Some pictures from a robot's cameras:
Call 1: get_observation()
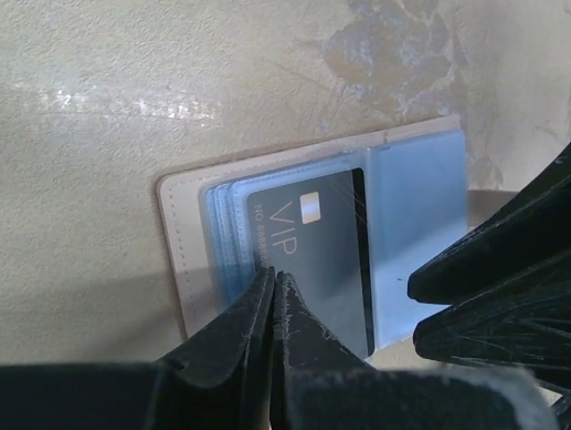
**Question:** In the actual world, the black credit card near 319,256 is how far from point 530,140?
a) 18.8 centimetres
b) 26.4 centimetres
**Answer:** a

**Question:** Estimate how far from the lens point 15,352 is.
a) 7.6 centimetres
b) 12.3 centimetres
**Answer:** b

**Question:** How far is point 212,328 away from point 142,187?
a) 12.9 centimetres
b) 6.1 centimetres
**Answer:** b

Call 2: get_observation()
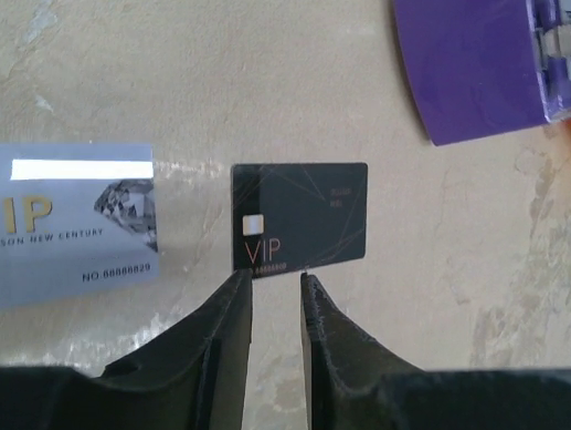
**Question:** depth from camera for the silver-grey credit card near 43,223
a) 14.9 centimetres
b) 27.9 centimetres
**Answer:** a

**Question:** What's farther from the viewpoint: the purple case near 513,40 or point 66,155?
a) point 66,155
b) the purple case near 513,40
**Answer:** b

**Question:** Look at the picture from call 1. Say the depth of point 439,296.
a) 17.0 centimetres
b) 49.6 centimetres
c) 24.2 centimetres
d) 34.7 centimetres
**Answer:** a

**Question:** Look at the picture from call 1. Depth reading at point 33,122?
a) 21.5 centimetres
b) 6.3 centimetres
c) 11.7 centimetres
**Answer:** c

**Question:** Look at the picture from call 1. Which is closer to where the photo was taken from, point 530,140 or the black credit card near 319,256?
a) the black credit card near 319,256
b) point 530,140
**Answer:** a

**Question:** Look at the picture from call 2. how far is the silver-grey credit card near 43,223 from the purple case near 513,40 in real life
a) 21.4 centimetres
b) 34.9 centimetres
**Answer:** a

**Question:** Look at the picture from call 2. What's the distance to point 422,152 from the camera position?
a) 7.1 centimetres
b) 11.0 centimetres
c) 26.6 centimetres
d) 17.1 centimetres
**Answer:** c

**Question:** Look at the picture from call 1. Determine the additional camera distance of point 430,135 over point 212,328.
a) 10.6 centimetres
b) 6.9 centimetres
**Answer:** a

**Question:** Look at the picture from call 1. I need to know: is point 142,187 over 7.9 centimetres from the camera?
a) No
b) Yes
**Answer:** b

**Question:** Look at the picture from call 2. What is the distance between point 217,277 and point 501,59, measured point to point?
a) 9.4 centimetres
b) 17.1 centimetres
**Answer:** b

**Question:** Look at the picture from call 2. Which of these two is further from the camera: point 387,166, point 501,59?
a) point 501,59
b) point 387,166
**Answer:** b

